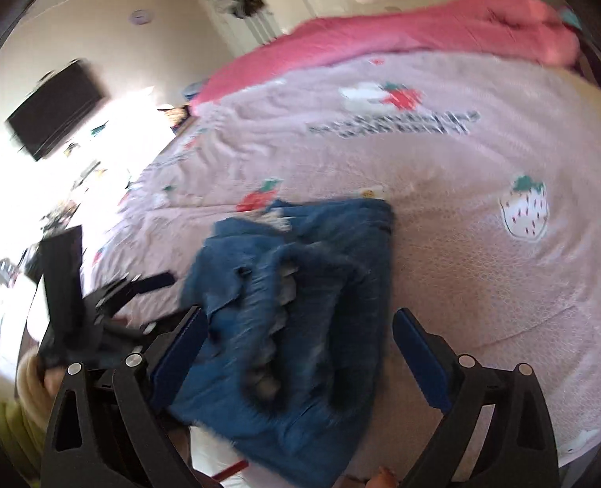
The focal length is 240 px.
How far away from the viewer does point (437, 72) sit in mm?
318

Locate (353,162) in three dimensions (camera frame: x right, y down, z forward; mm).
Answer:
(62, -96, 267)

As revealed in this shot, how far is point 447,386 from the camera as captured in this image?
5.7 centimetres

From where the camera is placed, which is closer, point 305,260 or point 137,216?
point 305,260

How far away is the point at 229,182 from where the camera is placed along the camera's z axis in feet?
1.22

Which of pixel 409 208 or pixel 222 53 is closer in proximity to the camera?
pixel 409 208

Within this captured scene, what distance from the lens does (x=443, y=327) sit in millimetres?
126

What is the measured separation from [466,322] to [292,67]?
773 mm

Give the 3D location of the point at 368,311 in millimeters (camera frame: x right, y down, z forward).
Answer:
(40, 41, 136)

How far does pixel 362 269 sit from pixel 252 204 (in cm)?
20.2

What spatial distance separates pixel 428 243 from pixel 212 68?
327.9 cm

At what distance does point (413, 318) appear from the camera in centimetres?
9.4

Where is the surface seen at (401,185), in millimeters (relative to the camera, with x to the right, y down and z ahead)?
(97, -56, 213)

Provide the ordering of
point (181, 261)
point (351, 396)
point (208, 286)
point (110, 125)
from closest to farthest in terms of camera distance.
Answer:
point (351, 396) < point (208, 286) < point (181, 261) < point (110, 125)

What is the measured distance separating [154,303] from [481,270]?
0.36 m

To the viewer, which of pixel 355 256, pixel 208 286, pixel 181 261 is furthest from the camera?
pixel 181 261

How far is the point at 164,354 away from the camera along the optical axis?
2.69 inches

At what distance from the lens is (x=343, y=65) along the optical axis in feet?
1.63

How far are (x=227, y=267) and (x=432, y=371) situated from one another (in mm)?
160

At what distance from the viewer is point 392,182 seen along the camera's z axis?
0.725 feet

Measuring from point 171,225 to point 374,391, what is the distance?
1.260 ft

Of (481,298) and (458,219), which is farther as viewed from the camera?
(458,219)

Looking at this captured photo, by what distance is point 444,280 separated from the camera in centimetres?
14.3
